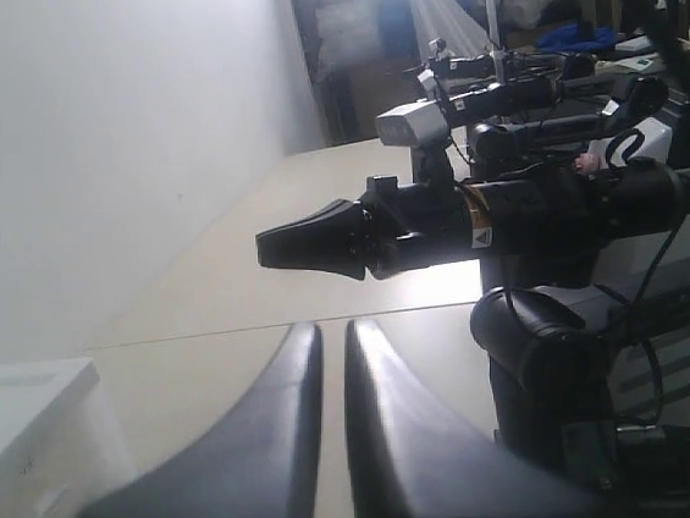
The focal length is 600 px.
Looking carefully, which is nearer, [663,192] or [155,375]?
[663,192]

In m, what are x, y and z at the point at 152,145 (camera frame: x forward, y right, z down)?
(1.221, -0.397, -0.232)

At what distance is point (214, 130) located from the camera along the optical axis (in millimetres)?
1516

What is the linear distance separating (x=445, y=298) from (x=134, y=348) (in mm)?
489

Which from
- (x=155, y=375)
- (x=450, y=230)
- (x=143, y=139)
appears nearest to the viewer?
(x=450, y=230)

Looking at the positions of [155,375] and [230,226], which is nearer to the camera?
[155,375]

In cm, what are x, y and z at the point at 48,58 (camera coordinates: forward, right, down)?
(95.4, -48.0, -32.5)

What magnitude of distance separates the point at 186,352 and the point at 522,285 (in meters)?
0.541

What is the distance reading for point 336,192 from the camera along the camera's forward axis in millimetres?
1465

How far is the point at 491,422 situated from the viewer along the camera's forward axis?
24.32 inches

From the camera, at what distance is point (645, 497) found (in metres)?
0.509

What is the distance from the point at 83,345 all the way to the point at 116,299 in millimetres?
118

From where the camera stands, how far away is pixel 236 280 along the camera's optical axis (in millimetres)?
1105

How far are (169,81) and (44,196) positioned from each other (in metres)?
0.510

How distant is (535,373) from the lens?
0.474m

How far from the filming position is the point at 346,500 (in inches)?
22.47

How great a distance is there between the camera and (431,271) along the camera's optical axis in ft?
3.090

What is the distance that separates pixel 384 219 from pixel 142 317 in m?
0.748

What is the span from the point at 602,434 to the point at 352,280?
0.523m

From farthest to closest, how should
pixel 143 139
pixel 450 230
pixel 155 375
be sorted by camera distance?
pixel 143 139
pixel 155 375
pixel 450 230

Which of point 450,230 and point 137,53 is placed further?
point 137,53

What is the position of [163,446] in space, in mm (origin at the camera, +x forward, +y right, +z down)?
(712, -211, 217)

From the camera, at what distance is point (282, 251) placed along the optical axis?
0.415 meters
